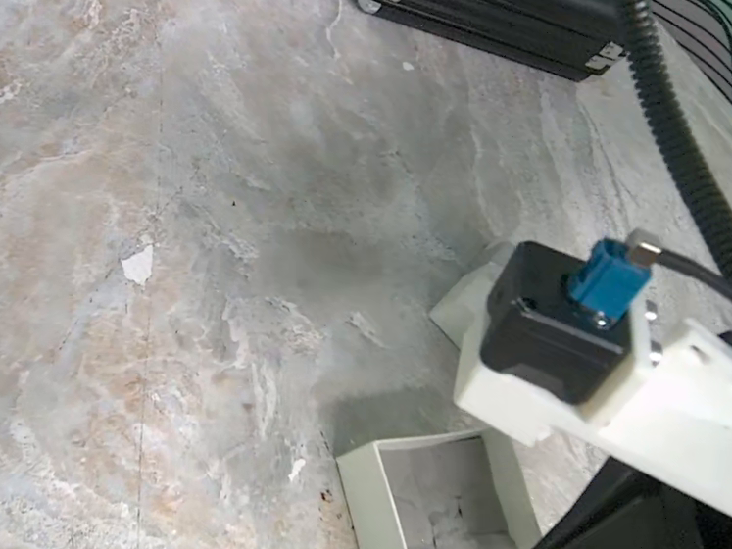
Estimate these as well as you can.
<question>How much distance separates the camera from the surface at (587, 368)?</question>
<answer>202 millimeters</answer>
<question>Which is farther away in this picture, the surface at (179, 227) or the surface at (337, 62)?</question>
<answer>The surface at (337, 62)</answer>
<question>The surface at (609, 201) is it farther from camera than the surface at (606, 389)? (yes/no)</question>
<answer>Yes</answer>
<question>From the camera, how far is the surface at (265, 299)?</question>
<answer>330 millimeters</answer>
